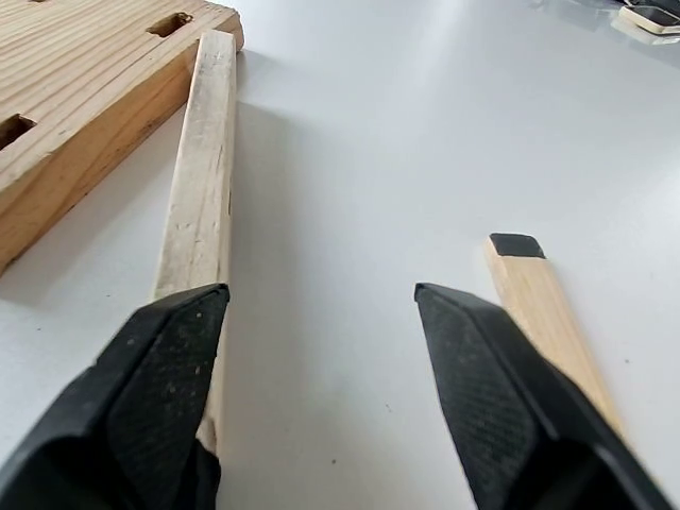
Compared with the spot at (367, 284), is the spot at (303, 360) closer to the camera? (yes/no)
Yes
Compared with the spot at (205, 29), is the long crossbar at (202, 180) closer to the camera? (yes/no)
Yes
Compared with the spot at (293, 293), is the spot at (449, 393) closer to the camera? (yes/no)
Yes
